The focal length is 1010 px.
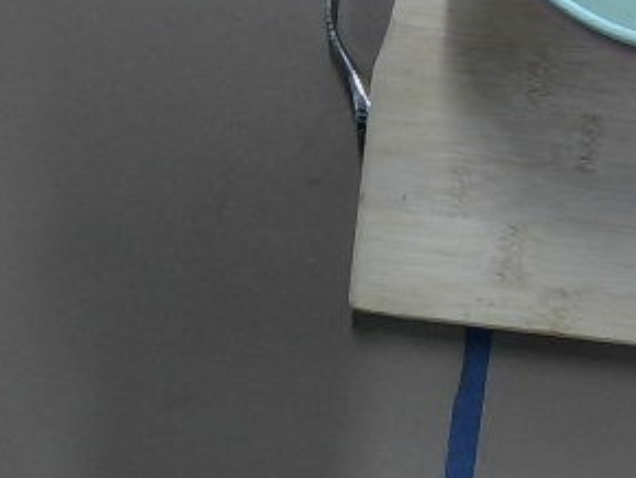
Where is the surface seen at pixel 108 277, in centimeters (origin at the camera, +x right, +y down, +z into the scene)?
(-7.0, 1.3, 35.6)

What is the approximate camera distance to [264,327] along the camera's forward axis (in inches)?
13.67

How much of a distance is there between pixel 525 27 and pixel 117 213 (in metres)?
0.15

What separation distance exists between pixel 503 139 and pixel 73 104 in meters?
0.15

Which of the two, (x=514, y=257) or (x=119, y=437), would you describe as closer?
(x=514, y=257)

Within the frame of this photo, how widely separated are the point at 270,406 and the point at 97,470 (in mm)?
63

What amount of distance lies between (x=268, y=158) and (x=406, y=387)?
0.294 feet

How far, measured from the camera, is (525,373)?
332 millimetres

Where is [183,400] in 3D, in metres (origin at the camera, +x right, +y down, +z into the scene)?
(-0.045, 0.054, 0.353)

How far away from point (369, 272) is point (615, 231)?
0.266 ft

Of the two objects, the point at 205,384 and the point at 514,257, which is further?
the point at 205,384

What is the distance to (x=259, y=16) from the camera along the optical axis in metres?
0.35

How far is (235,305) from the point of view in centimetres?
34.9

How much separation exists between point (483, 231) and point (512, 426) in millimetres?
67

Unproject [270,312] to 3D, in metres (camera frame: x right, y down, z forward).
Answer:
(-0.015, 0.025, 0.347)

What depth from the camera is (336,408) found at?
1.127 ft

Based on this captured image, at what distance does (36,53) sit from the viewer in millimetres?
359

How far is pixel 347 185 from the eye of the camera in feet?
1.12

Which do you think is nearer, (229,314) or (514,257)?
(514,257)

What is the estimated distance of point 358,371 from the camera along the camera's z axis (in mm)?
342

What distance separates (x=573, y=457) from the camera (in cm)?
33.0
